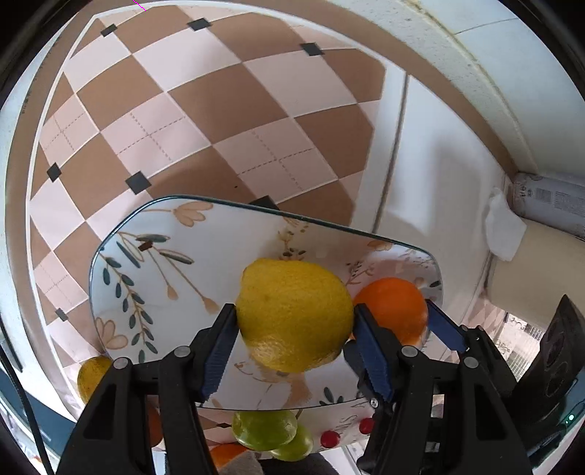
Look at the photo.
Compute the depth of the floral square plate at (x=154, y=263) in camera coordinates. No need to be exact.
About 12 centimetres

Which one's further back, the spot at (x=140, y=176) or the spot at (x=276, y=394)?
The spot at (x=276, y=394)

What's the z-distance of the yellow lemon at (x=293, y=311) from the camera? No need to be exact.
About 9 centimetres

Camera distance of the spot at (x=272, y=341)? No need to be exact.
About 9 centimetres

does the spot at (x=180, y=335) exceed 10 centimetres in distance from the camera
Yes

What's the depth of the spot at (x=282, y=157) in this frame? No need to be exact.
About 13 centimetres

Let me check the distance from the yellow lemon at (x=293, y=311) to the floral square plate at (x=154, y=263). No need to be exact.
About 9 centimetres

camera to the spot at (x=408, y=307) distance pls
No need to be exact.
About 13 centimetres

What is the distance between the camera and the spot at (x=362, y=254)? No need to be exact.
About 15 centimetres

